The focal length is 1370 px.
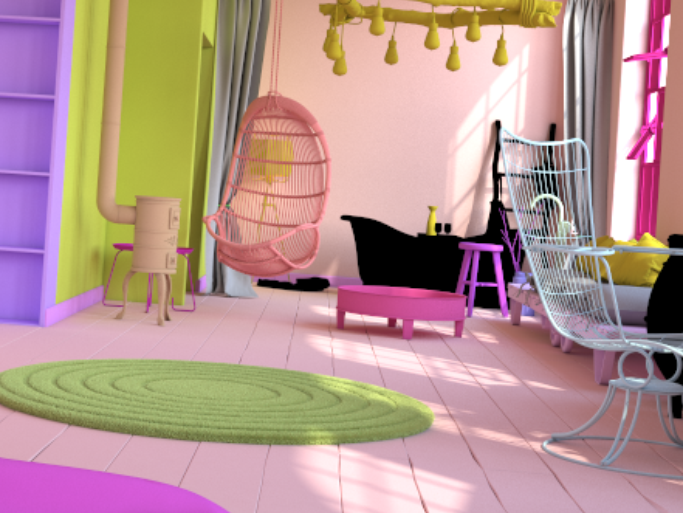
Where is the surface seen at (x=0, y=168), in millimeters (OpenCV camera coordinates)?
(-2123, -547, 8398)

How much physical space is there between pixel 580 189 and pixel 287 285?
9.43ft

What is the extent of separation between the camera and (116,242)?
10390 millimetres

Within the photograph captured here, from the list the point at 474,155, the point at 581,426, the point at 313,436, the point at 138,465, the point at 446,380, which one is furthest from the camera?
the point at 474,155

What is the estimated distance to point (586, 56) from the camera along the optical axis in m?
11.7

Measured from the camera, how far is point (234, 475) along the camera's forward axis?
4.47 metres

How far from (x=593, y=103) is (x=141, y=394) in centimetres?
703

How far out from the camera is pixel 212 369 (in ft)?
21.4

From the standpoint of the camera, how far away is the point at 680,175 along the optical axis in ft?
30.7

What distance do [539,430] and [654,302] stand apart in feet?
4.48

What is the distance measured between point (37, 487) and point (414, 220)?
38.1 ft

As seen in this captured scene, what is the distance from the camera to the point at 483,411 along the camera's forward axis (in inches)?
248

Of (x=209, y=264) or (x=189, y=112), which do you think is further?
(x=209, y=264)

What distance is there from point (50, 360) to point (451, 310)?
3.34 meters

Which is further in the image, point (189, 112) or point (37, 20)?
point (189, 112)

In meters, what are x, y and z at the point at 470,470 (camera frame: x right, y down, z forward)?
(0.44, 0.74, 4.92)

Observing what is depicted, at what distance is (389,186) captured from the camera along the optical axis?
44.8ft

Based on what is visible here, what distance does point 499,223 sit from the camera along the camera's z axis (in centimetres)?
1334

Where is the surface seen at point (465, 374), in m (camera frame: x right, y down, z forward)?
(0.66, 0.63, 7.61)

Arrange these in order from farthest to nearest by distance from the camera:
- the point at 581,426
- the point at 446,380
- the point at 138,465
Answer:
the point at 446,380
the point at 581,426
the point at 138,465

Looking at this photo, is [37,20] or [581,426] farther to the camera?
[37,20]

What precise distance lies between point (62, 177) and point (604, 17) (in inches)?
210

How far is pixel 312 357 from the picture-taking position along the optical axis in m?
7.81
